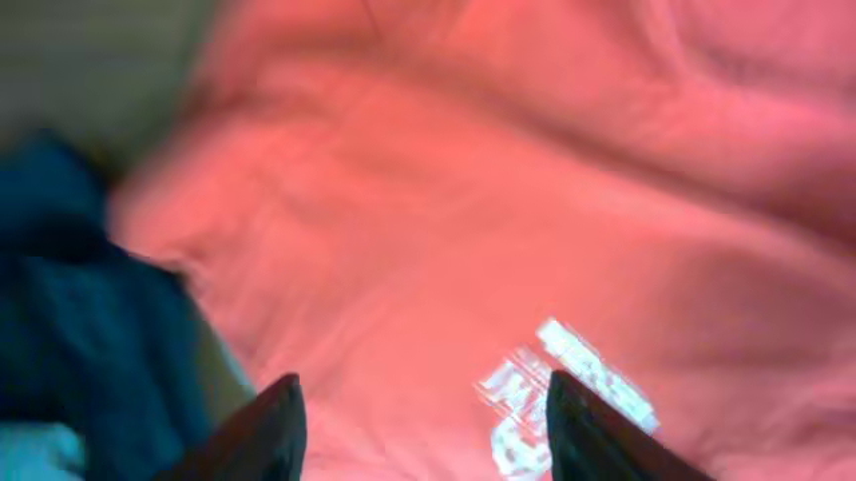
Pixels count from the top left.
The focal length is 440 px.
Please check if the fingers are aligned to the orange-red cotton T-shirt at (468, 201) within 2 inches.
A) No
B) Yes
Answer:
B) Yes
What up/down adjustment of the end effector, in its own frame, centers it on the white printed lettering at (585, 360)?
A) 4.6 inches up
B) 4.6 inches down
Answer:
B) 4.6 inches down
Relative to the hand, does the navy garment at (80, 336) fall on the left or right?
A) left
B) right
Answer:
A) left
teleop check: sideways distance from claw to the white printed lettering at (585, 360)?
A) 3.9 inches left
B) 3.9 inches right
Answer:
B) 3.9 inches right
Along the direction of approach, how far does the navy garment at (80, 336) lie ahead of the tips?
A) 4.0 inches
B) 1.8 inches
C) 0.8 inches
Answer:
A) 4.0 inches
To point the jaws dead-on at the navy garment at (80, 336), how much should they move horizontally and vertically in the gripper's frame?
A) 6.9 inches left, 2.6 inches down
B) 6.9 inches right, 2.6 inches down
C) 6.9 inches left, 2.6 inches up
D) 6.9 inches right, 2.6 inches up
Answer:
A) 6.9 inches left, 2.6 inches down
